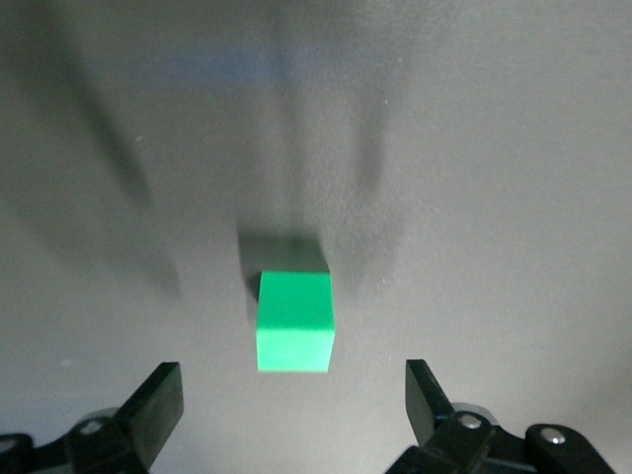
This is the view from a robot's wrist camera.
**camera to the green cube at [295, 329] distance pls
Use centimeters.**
17.0 cm.

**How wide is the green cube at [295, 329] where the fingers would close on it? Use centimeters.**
Approximately 3.4 cm.

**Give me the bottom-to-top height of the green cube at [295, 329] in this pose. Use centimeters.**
Its top is 3.5 cm up.

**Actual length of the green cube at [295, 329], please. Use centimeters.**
Somewhere around 4.8 cm.

